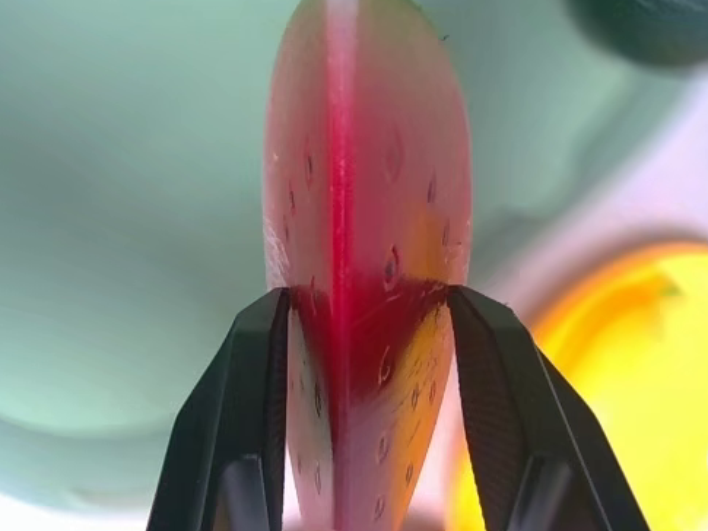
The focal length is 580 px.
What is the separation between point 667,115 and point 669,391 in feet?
0.402

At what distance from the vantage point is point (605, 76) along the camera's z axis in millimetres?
210

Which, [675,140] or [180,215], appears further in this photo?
[675,140]

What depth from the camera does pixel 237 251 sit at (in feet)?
0.572

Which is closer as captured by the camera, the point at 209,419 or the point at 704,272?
the point at 209,419

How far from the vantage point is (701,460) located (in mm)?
289

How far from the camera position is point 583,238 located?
0.229m

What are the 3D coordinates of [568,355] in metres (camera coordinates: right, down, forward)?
(0.084, 0.035, 0.228)

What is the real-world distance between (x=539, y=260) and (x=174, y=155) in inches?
5.49

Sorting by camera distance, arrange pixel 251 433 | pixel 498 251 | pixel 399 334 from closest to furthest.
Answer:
1. pixel 251 433
2. pixel 399 334
3. pixel 498 251

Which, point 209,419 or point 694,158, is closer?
point 209,419

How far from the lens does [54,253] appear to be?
0.155 metres

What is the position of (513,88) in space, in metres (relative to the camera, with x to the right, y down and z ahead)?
(0.053, -0.060, 0.197)

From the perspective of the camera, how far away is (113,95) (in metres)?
0.150

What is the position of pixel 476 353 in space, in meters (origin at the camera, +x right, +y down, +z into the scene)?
(0.023, 0.017, 0.111)

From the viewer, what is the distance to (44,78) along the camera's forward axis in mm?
143

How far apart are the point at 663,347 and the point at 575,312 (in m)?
0.057

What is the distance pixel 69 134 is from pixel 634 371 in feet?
0.765

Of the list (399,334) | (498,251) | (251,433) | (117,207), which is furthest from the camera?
(498,251)

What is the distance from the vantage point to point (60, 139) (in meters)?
0.148

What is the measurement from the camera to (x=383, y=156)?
106 mm

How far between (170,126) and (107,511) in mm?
125

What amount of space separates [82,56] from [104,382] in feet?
0.306
